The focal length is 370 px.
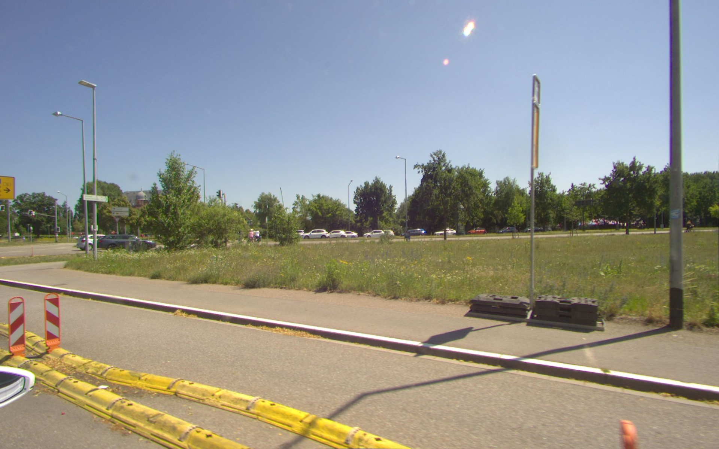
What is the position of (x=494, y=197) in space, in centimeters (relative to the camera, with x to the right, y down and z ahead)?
(2610, -630, 7151)

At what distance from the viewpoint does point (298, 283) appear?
901 cm

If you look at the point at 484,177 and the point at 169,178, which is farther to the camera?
the point at 484,177

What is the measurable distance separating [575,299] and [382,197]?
201 feet

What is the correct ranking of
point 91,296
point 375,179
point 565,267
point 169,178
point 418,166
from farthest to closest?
1. point 375,179
2. point 418,166
3. point 169,178
4. point 565,267
5. point 91,296

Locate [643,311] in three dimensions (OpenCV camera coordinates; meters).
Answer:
(4.39, 1.20, 5.70)

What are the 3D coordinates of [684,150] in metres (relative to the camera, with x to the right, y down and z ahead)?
(4.45, -1.07, 5.04)

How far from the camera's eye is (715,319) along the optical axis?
5.08 meters

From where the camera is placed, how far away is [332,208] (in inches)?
2591

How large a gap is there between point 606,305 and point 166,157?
24454 mm

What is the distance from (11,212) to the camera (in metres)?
76.6

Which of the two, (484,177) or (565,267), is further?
(484,177)

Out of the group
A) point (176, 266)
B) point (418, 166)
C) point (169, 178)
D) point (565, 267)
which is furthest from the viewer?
point (418, 166)

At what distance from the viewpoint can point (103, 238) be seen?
3226 centimetres

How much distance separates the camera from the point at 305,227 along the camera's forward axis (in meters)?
71.5

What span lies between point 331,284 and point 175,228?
1819cm

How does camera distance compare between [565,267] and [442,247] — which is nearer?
[565,267]

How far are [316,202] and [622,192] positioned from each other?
1878 inches

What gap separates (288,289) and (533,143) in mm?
6119

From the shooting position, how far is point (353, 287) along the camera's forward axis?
8354mm

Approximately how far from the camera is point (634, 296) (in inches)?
259

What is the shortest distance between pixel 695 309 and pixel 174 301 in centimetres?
958

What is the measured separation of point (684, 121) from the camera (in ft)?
16.6
